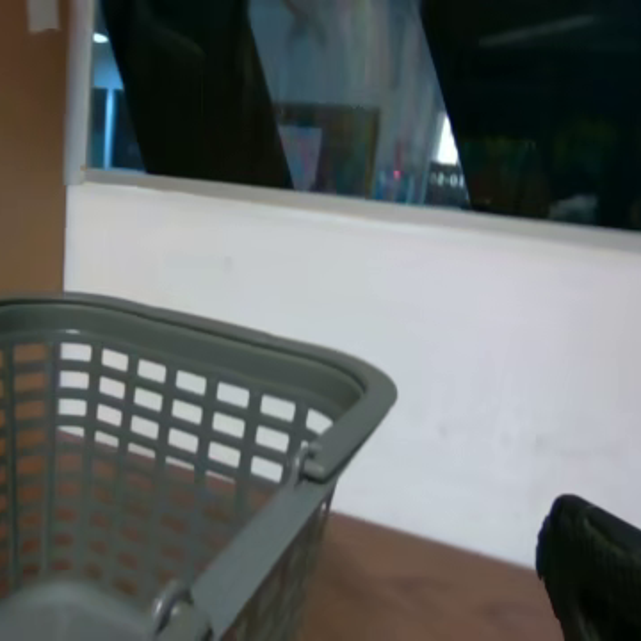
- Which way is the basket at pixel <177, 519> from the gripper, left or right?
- Hmm, left.
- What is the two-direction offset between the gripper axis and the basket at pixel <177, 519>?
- It's 59 millimetres to the left and 254 millimetres down in the gripper's frame.
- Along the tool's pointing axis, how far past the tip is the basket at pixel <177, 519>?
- 256 millimetres more.
